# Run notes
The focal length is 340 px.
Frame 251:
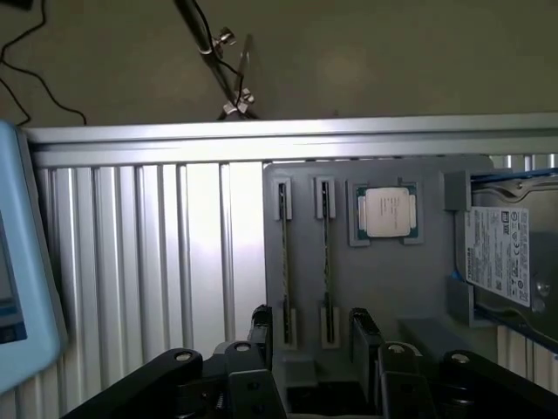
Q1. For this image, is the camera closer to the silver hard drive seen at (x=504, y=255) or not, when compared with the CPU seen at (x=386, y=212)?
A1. Yep

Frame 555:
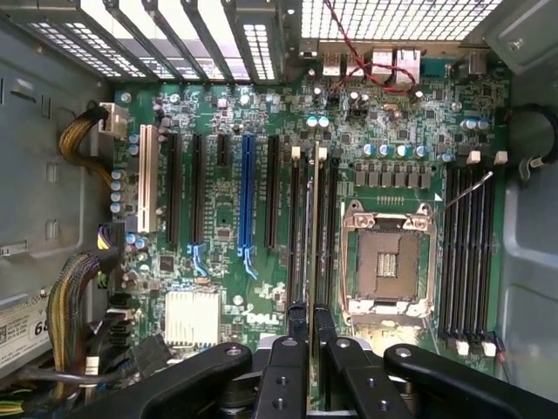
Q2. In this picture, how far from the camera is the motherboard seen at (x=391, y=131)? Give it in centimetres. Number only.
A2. 27.5

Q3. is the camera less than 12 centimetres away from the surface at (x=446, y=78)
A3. Nope

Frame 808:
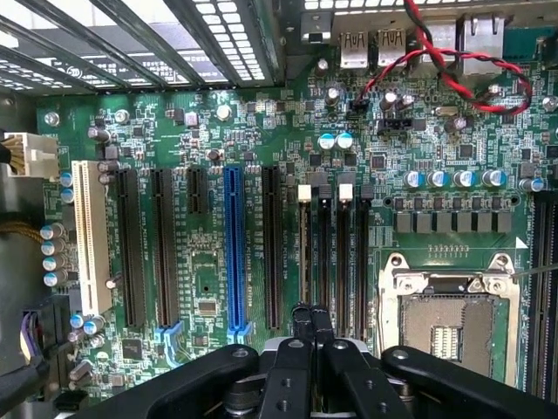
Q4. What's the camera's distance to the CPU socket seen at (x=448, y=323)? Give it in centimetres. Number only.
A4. 18.6

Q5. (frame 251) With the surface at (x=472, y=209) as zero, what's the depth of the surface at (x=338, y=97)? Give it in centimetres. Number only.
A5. 89.0

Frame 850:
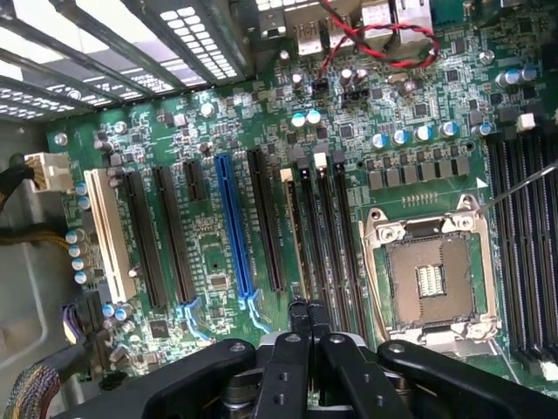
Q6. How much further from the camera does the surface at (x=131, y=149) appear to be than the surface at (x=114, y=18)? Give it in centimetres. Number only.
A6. 10.1

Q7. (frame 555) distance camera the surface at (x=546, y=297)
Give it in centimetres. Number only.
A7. 22.5

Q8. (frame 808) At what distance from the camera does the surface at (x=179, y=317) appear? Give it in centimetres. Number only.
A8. 20.1

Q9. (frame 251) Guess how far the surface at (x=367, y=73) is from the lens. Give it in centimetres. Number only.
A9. 116.0

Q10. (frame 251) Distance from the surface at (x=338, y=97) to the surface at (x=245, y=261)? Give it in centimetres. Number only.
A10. 97.9

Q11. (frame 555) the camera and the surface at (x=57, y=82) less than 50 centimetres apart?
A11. Yep

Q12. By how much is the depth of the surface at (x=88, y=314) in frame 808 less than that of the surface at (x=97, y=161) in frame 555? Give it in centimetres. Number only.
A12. 8.0

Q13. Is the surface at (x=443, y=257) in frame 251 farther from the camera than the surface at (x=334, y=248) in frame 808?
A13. Yep

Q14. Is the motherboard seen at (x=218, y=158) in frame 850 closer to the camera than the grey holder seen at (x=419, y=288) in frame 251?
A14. Yep

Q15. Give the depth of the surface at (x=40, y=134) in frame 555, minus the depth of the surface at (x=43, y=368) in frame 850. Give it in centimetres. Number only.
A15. 5.1

